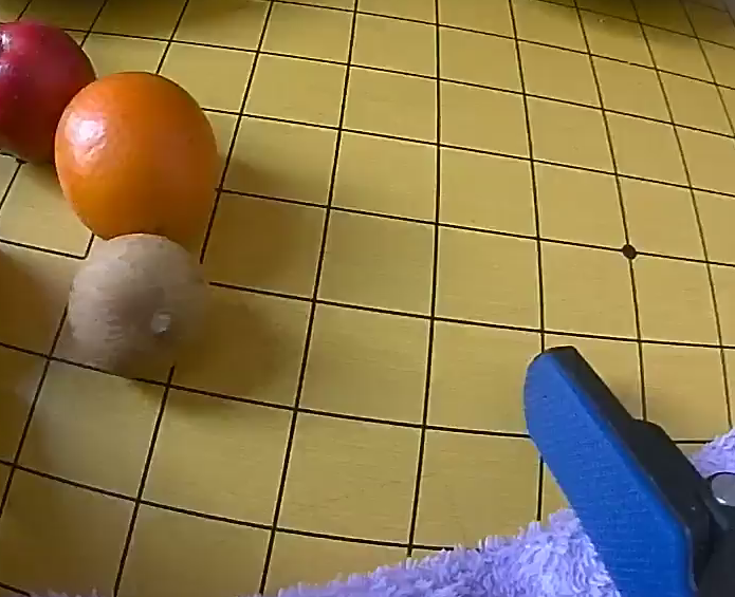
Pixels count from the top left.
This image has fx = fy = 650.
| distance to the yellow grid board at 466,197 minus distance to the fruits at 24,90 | 3.4 centimetres |
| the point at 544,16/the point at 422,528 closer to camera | the point at 422,528 |
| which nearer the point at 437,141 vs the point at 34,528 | the point at 34,528 |
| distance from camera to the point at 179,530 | 10.3 centimetres |
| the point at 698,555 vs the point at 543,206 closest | the point at 698,555 |
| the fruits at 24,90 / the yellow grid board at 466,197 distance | 9.8 centimetres |
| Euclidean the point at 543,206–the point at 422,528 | 7.7 centimetres |
